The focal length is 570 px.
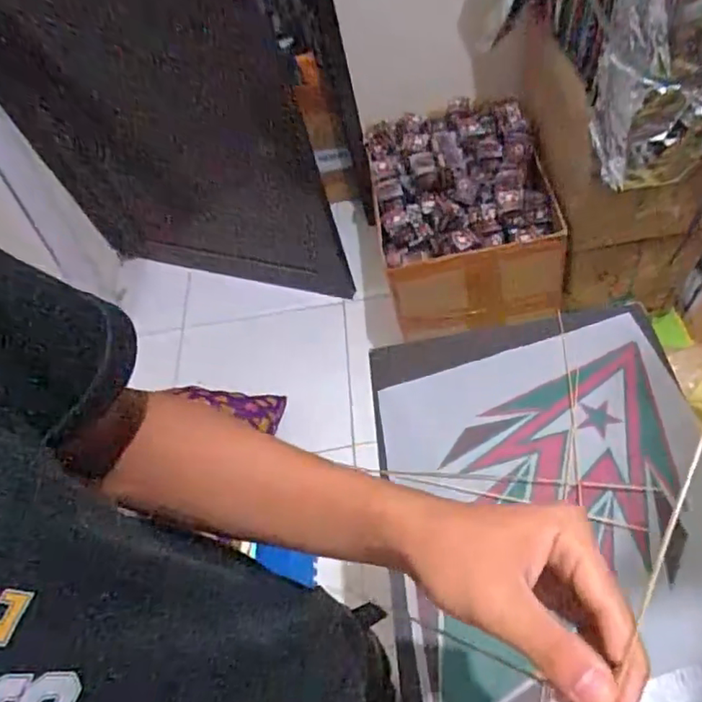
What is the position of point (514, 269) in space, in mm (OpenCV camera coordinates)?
(392, -191, 1295)

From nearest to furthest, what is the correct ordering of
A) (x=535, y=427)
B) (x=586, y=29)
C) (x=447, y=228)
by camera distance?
1. (x=535, y=427)
2. (x=586, y=29)
3. (x=447, y=228)

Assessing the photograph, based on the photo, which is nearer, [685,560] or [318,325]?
[685,560]

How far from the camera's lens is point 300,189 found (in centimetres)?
185.5

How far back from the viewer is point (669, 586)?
1.816ft

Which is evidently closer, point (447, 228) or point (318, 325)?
point (447, 228)

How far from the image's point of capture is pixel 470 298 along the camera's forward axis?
140.8 cm

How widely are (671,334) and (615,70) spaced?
89.4 centimetres

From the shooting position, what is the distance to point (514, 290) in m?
1.363

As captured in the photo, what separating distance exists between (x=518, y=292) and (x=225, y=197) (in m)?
1.017

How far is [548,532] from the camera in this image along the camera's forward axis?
0.268 m

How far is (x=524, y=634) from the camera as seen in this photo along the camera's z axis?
0.830ft

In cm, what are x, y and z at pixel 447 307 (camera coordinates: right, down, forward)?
(26.0, -11.1, 145.0)

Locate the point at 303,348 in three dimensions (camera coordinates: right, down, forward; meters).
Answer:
(-0.132, -0.006, 1.965)

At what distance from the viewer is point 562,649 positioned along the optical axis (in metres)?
0.244

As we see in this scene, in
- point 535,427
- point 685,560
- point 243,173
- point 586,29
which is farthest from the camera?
point 243,173

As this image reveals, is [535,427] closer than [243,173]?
Yes

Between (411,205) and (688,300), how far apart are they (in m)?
0.820

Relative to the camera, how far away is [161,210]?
1985 millimetres

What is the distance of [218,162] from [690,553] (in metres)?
1.691

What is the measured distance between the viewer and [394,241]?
1.396 m

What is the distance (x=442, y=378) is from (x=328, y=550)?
0.455 m

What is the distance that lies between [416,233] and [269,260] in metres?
0.763
